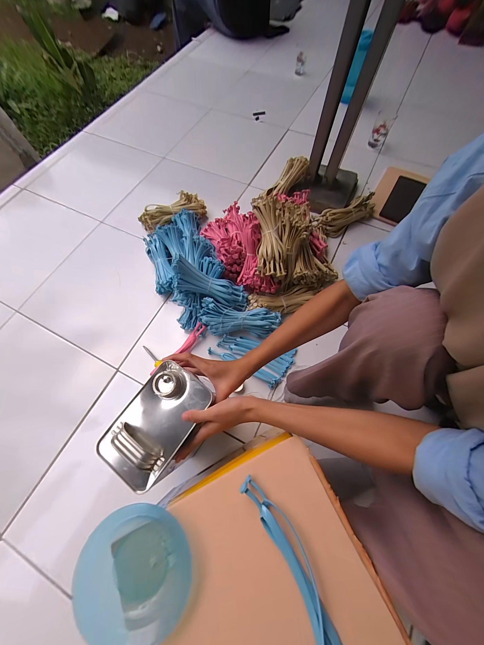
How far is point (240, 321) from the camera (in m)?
0.574
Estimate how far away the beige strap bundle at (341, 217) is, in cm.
77.3
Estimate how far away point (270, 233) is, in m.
0.578
